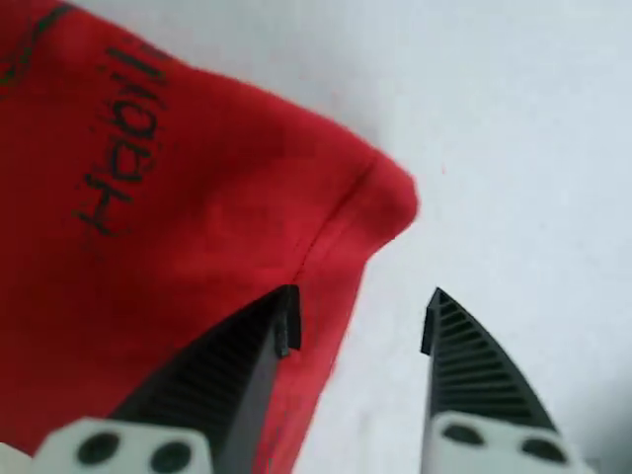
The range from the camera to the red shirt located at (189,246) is 14.3 centimeters.
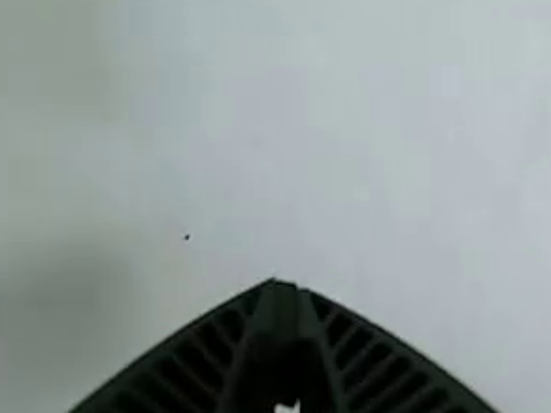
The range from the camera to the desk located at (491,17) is 14.9 centimeters.
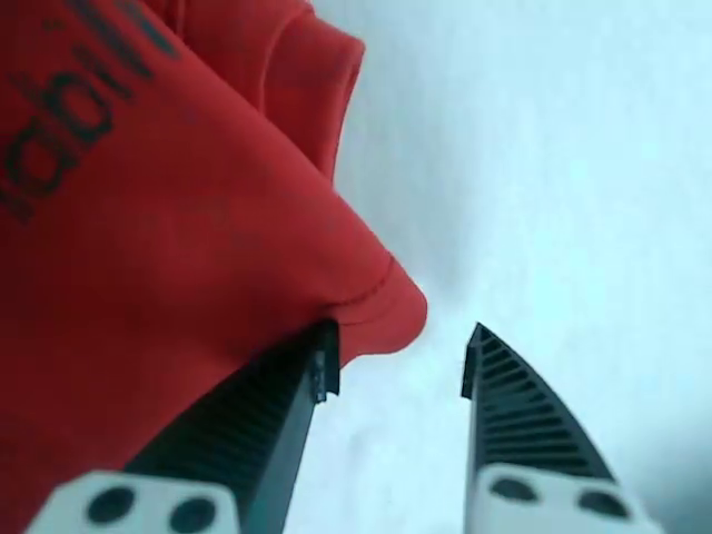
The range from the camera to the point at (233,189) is 11.2 centimeters.
